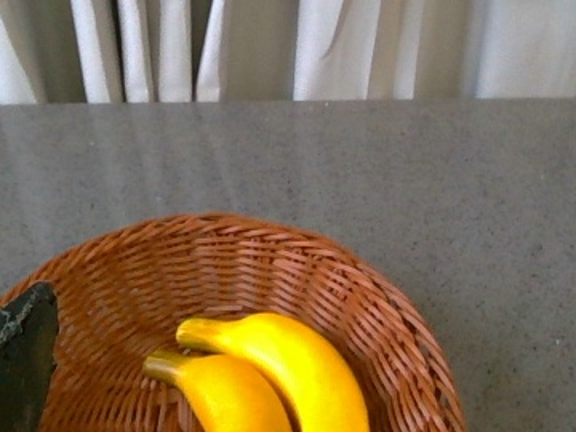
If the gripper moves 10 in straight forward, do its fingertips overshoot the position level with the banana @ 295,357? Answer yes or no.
Yes.
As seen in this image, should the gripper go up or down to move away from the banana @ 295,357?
up
